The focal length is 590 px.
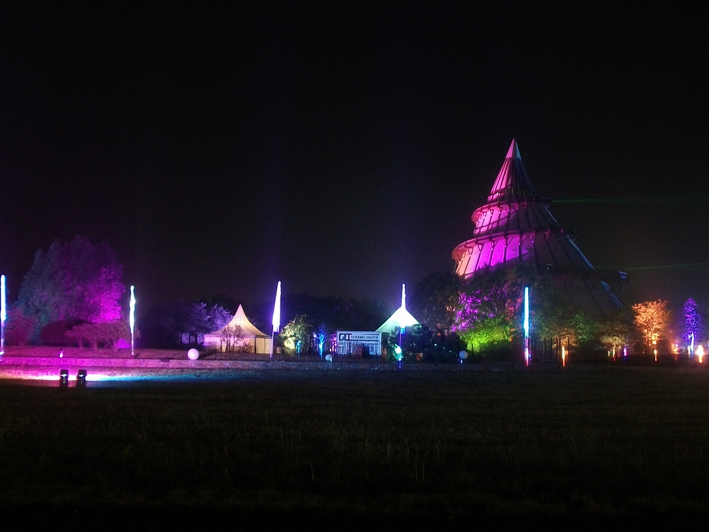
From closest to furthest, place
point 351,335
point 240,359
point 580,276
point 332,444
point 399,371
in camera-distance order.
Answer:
point 332,444 < point 399,371 < point 240,359 < point 351,335 < point 580,276

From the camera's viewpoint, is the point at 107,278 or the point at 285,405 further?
the point at 107,278

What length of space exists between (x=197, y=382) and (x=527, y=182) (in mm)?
58809

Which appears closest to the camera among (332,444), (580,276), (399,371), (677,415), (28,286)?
(332,444)

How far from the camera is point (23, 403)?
11.5 meters

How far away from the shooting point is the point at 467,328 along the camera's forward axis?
3662 centimetres

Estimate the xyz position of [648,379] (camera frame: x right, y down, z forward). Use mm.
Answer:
(10081, 3892, 19414)

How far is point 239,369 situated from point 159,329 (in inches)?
1098

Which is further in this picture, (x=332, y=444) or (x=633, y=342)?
(x=633, y=342)

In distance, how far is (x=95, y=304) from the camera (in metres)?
44.0

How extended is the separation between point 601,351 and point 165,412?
33623 millimetres

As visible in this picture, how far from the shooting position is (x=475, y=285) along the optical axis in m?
38.9

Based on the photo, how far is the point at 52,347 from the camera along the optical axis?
3708 centimetres

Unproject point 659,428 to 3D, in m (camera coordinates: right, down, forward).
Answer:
(4.65, 2.47, 8.59)

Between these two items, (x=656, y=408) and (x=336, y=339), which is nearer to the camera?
(x=656, y=408)

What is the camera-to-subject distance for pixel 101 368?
2546cm

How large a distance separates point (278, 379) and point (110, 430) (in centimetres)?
1147

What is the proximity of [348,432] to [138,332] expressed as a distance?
1732 inches

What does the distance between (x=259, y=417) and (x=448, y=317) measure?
31.9 m

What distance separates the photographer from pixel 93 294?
4392 centimetres

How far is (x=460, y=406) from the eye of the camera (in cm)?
1152

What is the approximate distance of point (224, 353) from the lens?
35.4m

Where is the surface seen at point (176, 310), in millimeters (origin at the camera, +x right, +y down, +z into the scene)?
(-15373, 3904, 51600)
